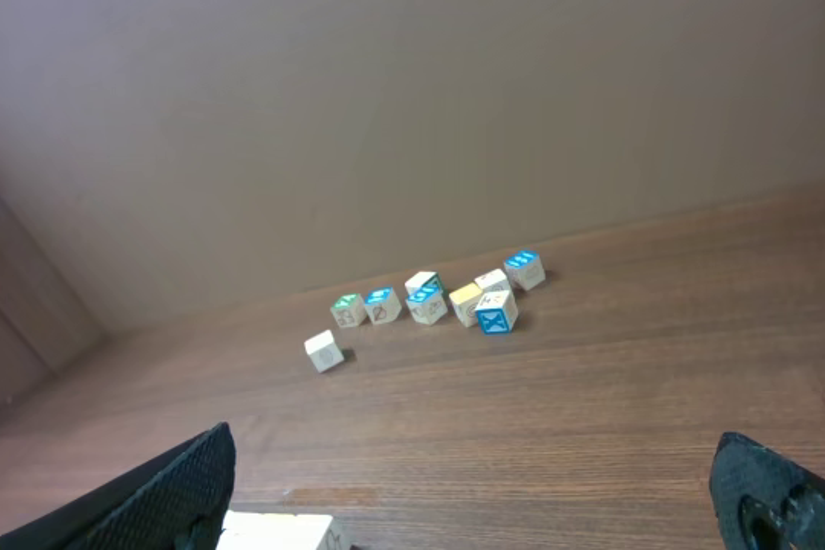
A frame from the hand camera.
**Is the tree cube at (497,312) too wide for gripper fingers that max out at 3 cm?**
Yes

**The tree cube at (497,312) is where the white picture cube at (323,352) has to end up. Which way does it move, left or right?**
Right

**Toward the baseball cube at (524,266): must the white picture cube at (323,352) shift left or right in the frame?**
Right

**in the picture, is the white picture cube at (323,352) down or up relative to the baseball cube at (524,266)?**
Down

